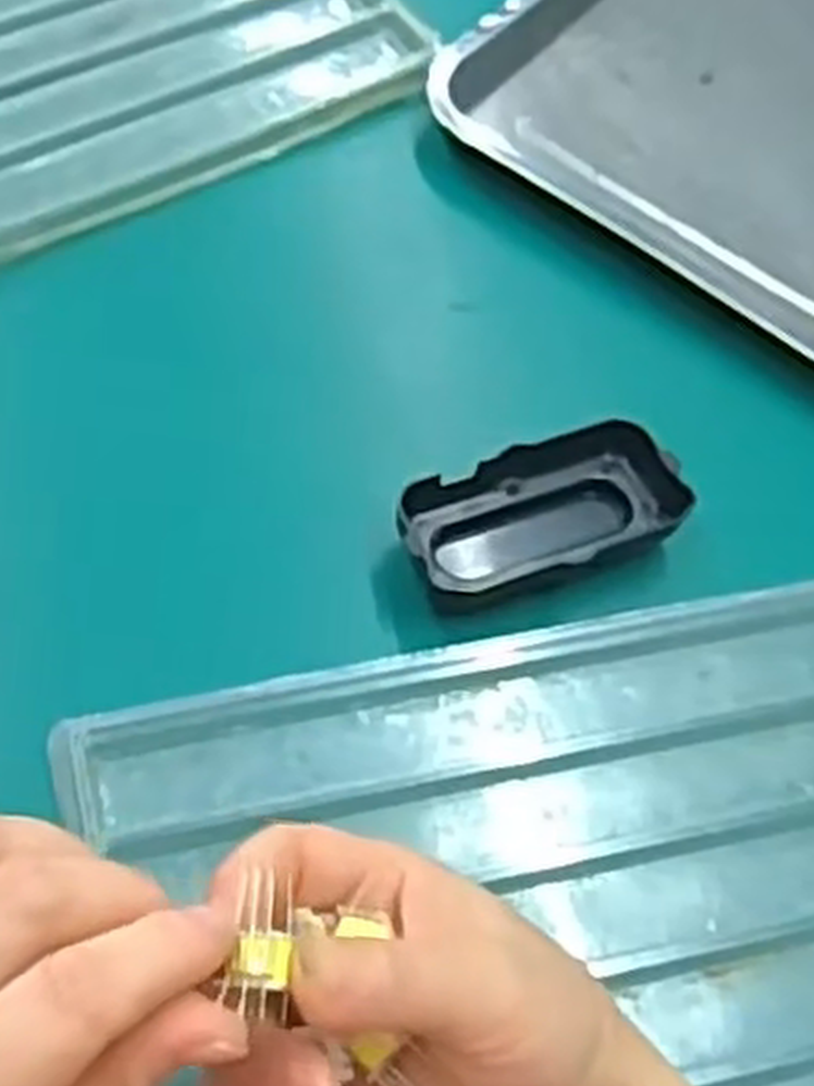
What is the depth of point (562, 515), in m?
0.489
